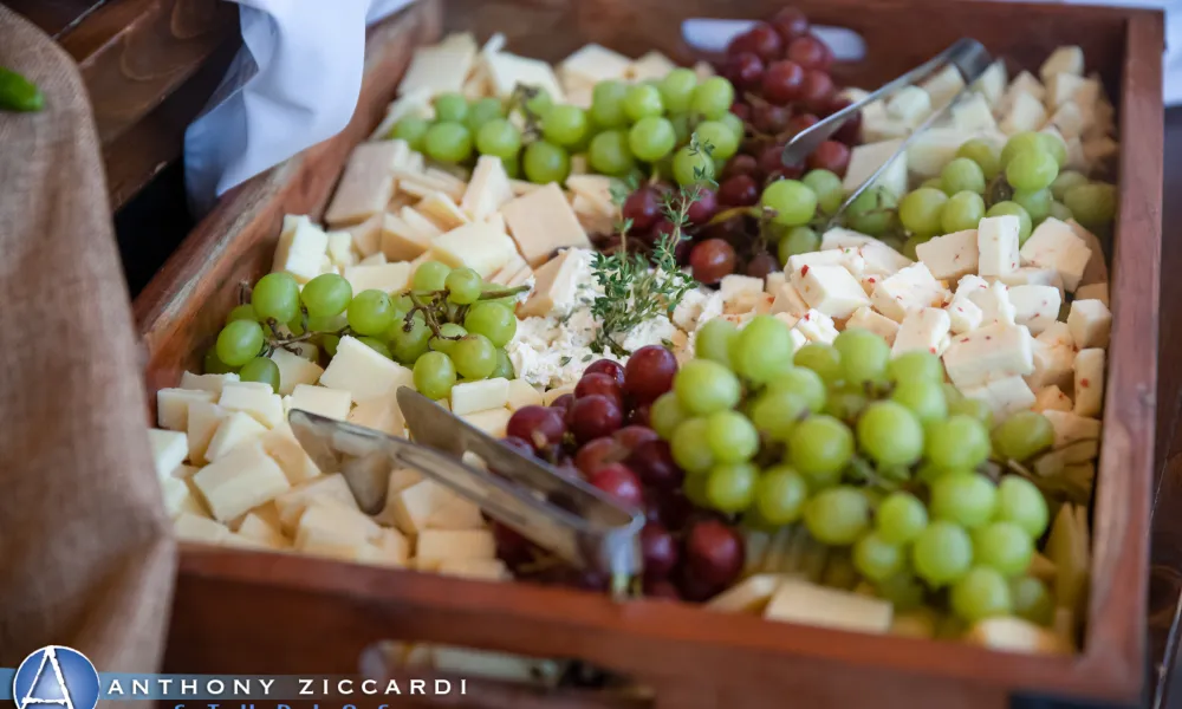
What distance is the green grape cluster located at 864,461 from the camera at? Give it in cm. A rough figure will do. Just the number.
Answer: 55
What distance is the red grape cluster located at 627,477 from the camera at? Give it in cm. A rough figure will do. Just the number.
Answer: 55
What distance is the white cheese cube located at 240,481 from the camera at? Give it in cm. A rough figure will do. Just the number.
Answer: 59
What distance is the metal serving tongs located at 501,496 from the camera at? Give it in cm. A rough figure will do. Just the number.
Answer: 55
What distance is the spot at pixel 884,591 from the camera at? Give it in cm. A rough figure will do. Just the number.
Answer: 54
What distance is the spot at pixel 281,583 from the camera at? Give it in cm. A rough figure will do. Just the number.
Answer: 52
